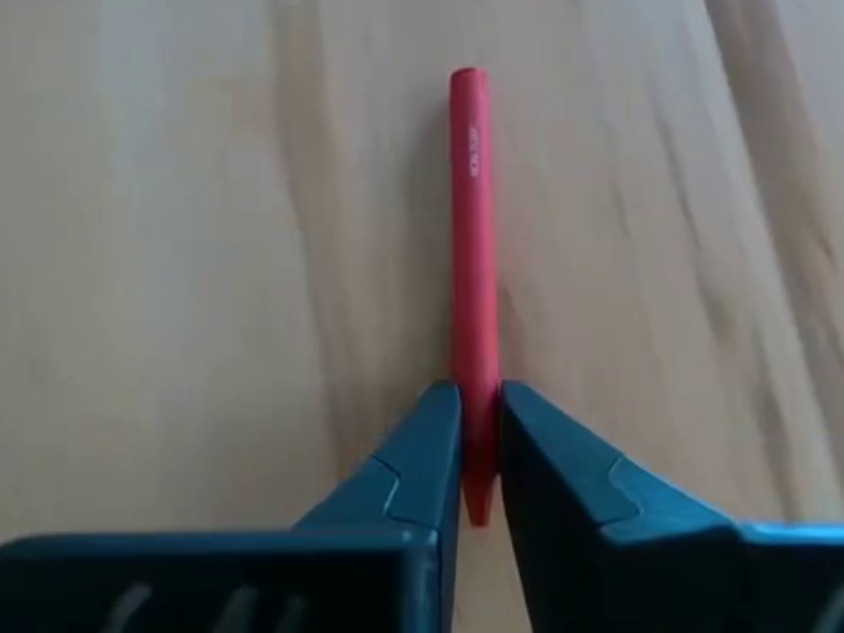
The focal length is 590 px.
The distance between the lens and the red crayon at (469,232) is 0.103 m.
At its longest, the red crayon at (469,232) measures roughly 0.081 m.
